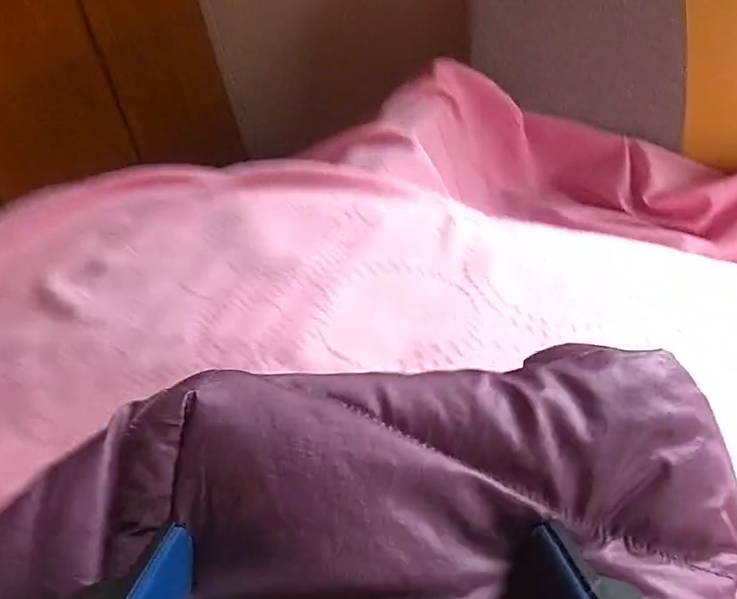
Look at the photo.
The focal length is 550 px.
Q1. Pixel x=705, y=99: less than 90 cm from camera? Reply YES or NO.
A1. YES.

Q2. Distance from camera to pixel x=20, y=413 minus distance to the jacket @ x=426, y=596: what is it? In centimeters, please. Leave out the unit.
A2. 28.0

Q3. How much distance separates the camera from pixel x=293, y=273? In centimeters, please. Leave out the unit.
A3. 43.9

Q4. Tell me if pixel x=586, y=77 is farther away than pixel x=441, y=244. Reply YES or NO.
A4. YES.

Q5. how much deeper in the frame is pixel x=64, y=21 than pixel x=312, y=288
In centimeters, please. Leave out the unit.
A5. 67.8

